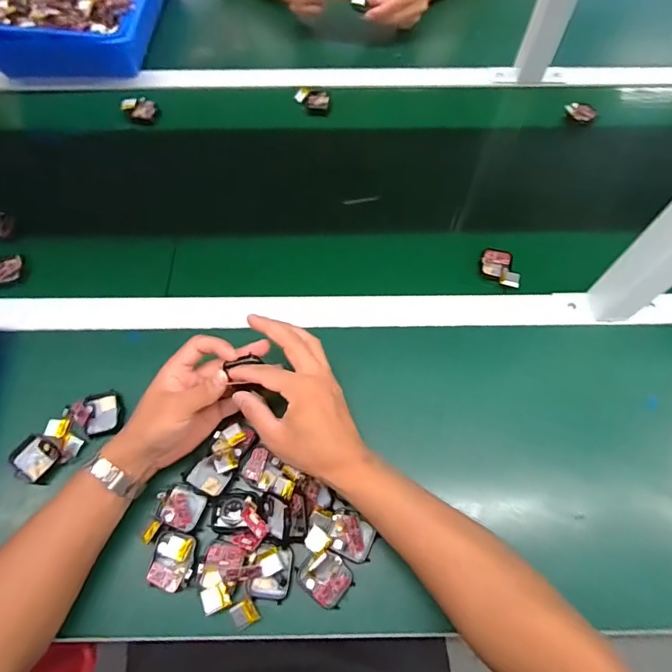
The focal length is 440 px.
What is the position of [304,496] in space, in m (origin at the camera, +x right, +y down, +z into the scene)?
(-0.029, 0.147, 0.400)

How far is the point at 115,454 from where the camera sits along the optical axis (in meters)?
0.379

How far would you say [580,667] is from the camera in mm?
296

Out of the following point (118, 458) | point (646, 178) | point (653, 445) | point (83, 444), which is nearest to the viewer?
point (118, 458)

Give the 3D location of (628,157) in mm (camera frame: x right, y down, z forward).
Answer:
(428, -261, 638)

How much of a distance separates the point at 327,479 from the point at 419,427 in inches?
11.19

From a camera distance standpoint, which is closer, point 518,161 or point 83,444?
point 83,444

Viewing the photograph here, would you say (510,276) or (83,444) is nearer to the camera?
(83,444)

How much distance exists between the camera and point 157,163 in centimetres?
102.1

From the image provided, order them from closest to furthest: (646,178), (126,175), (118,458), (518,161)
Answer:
(118,458)
(646,178)
(518,161)
(126,175)

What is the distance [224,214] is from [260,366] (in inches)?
35.82

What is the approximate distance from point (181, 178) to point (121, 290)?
588mm

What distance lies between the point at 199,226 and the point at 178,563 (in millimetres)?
944

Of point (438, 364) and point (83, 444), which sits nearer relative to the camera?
point (83, 444)

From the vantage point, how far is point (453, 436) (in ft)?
1.977

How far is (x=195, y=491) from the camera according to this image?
0.414 metres

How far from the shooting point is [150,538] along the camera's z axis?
0.394m

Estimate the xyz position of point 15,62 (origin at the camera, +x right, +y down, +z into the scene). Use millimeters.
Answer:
(-487, -416, 663)

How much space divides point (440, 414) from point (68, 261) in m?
0.535

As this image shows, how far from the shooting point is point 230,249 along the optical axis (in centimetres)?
54.4

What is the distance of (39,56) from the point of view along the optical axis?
657 millimetres

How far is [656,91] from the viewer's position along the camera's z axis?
2.058ft

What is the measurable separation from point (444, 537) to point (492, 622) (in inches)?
2.53
